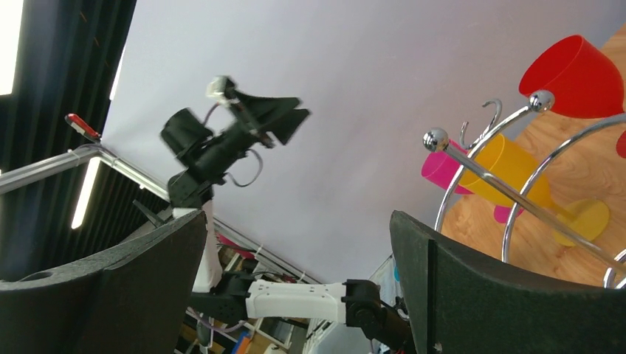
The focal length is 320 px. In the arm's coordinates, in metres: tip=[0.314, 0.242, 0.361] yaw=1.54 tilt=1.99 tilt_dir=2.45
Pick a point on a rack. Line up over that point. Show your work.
Rack: pixel (542, 99)
Going straight down, the gripper lands: below the image
Gap right in the image: about 0.136 m
Gap up in the image: about 0.052 m
Image right, in the arm's axes = (cos(yaw), sin(yaw)) = (cos(1.54), sin(1.54)) = (0.031, 1.000)
Image up, in the arm's axes = (-sin(yaw), cos(yaw)) = (-1.000, 0.031)
Move = gap right * image right + gap up * image up = 0.136 * (0.031, 1.000) + 0.052 * (-1.000, 0.031) = (-0.048, 0.138) m
Goal = tip + move = (0.314, 0.242) + (-0.048, 0.138) = (0.266, 0.380) m
Distance to move = sqrt((-0.048)^2 + 0.138^2) = 0.146 m
Lined up before moving (within 0.02 m)? 0.146 >= 0.02, so no
